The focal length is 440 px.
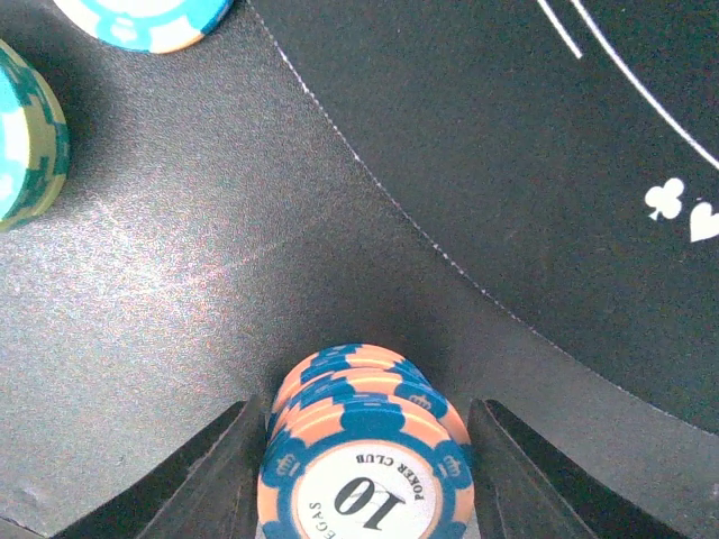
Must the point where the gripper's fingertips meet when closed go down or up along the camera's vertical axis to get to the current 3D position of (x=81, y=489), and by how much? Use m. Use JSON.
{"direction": "down", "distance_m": 0.021}

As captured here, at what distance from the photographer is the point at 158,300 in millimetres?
97

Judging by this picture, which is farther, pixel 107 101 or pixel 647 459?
pixel 647 459

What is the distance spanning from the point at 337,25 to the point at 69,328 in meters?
0.087

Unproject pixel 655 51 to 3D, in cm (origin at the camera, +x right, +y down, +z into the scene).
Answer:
(6.0, -4.4, 8.6)

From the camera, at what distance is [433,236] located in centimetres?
9.4

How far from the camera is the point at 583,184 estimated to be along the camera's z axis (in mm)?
92

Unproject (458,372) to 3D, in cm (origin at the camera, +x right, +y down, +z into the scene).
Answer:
(2.5, 2.4, 10.4)

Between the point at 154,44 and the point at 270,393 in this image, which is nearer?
the point at 154,44

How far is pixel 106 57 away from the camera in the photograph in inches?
3.36

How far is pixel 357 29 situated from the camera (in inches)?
3.30

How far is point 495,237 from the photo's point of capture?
94 millimetres

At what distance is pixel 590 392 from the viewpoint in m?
0.106

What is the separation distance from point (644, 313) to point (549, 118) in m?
0.050

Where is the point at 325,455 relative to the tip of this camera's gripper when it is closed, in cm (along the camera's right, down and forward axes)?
(-0.8, -0.1, -1.9)

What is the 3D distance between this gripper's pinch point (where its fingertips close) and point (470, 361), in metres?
0.028

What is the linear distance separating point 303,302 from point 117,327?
4.3cm

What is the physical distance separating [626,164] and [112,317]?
0.116m

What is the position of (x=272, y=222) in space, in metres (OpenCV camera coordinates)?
(-0.018, -0.010, 0.094)

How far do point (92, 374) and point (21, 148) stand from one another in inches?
2.08

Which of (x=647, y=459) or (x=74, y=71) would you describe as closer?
(x=74, y=71)

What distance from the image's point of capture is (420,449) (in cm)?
7.6

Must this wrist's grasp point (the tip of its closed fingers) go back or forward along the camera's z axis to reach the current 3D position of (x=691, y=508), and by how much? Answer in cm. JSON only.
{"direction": "forward", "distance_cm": 2.0}

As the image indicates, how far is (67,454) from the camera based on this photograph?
106mm

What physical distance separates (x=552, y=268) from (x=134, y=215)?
91 millimetres
